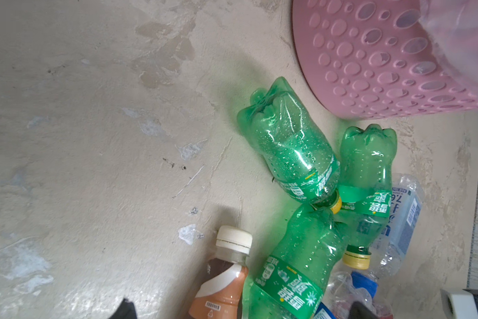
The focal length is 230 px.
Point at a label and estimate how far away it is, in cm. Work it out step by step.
Pixel: (284, 283)
Edges: (279, 301), (301, 273)
Size in the image = √((301 - 279)² + (301 - 273)²) = 36 px
Actual size ≈ 3.0 cm
Depth = focal length × actual size / size in the image = 230 × 3.0 / 36 = 19.2 cm
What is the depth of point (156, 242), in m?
0.201
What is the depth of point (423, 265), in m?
0.450
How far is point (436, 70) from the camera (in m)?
0.180
